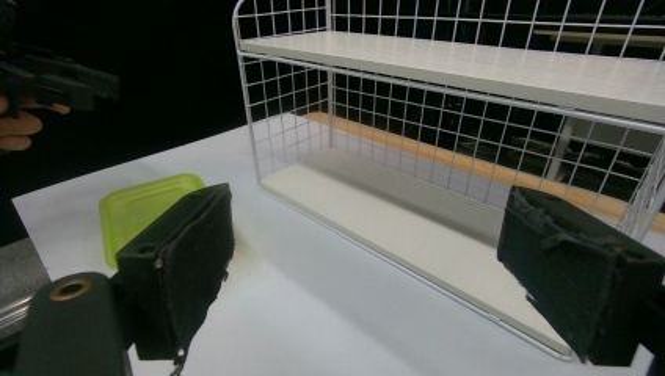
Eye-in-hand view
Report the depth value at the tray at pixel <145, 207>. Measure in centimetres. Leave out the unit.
40.8
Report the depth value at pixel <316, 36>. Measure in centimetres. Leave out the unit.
46.2
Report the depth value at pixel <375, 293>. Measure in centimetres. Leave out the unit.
32.7
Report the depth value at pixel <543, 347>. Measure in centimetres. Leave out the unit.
27.1
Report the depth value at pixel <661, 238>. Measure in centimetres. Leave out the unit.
37.8
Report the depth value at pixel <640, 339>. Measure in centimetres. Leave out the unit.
6.5
